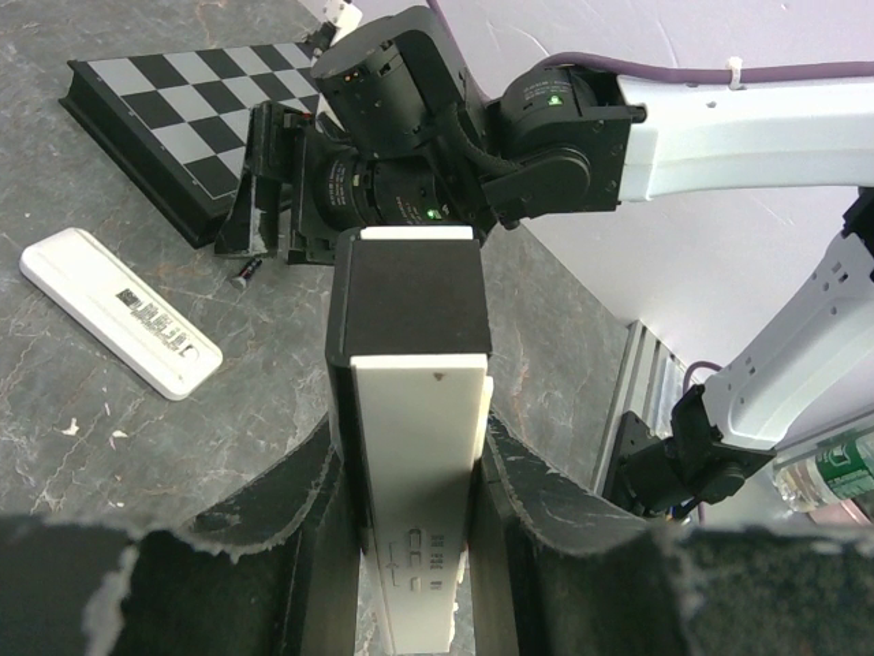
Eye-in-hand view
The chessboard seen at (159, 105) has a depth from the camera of 46.1 cm.
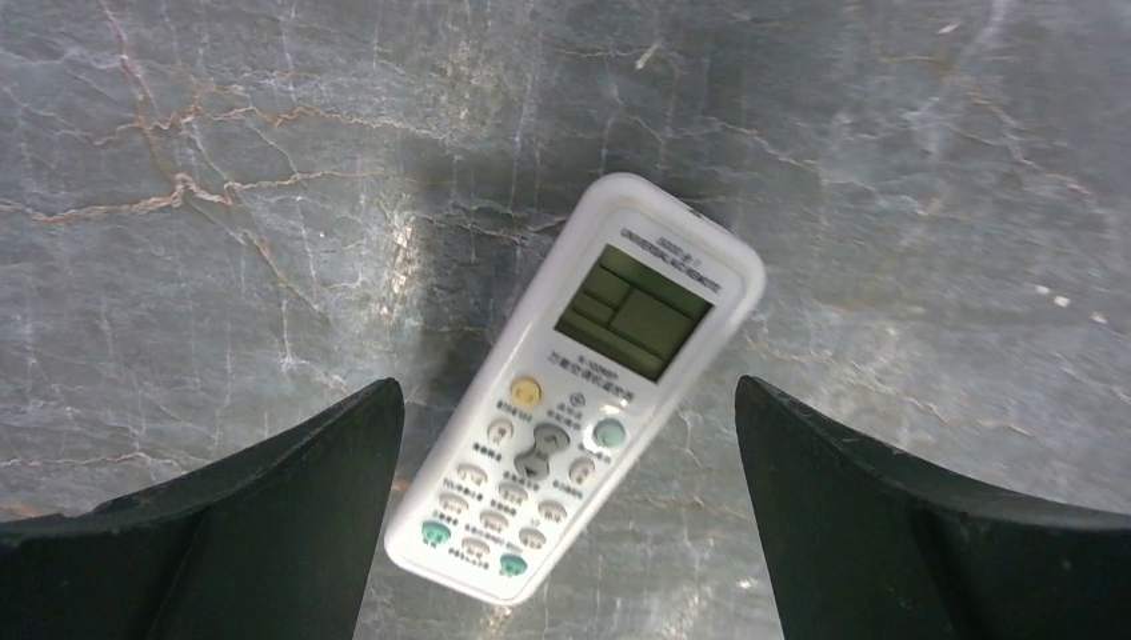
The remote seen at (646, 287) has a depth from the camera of 13.6 cm.
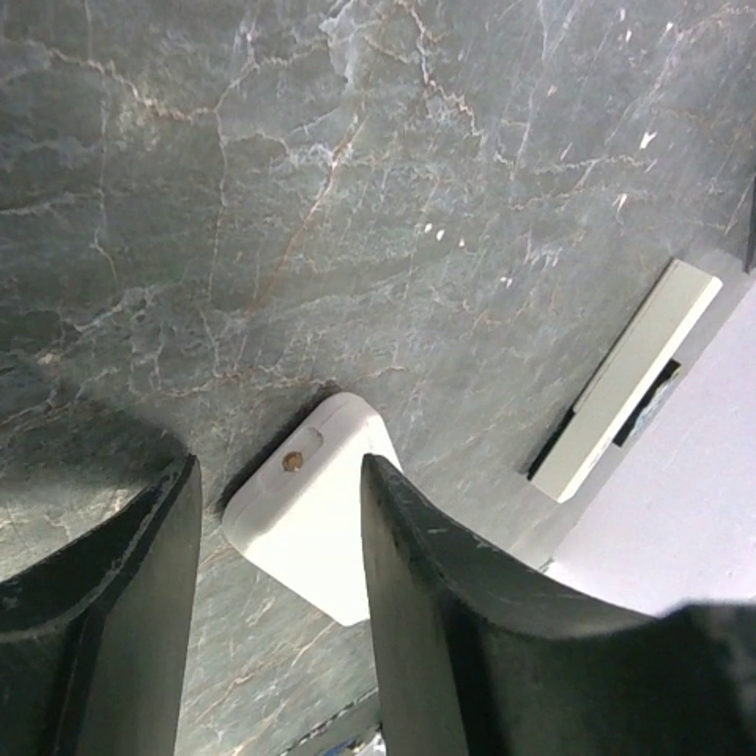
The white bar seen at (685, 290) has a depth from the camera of 36.2 cm.
